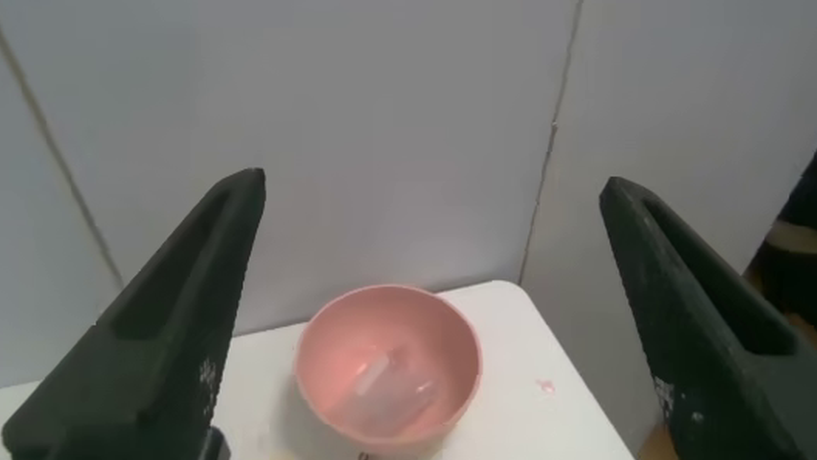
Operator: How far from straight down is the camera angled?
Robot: 49 deg
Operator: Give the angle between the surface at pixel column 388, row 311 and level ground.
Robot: 65 deg
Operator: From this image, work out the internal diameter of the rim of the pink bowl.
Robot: 13.6 centimeters
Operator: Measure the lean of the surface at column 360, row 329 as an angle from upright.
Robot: 32 deg
